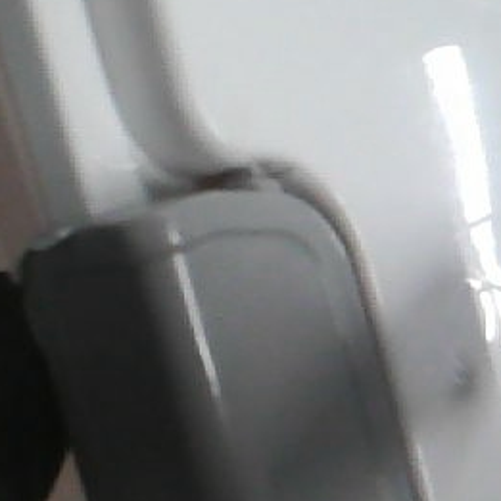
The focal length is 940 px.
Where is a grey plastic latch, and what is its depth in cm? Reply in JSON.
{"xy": [202, 325], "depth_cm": 9.2}
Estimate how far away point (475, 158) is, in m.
0.14
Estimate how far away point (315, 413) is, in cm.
10.2
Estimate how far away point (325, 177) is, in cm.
11.2
